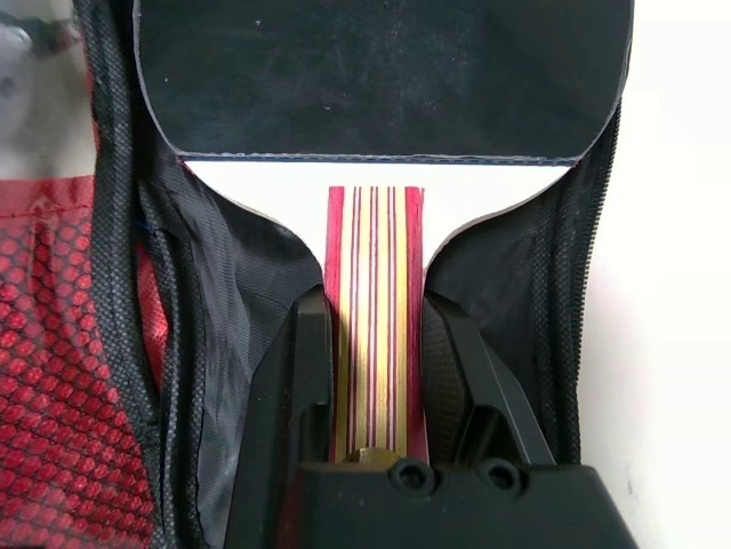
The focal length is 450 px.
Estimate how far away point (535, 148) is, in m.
0.133
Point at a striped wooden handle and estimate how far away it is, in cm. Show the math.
Pixel: (374, 269)
Endpoints: (372, 188), (377, 447)
Size in the image = √((377 − 372)² + (447 − 188)²) = 259 px
True size ≈ 7.2 cm
Distance = focal length × true size / size in the image = 450 × 7.2 / 259 = 12.5 cm
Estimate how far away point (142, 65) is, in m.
0.129
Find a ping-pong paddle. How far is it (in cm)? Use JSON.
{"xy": [379, 126], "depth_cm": 13.6}
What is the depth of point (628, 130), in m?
0.147
